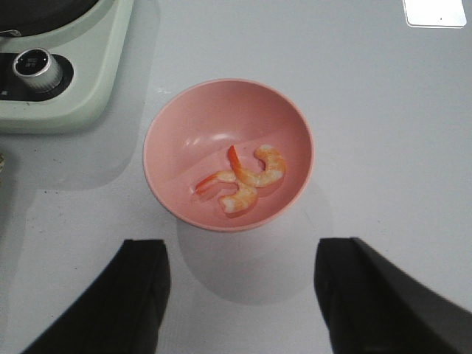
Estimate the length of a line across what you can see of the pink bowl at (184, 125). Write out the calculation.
Physical size ≈ 13.2 cm
Edges: (143, 155), (313, 155)
Size in pixels = 313 − 143 = 170 px
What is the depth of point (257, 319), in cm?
28.7
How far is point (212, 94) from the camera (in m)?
0.32
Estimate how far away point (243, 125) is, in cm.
33.7
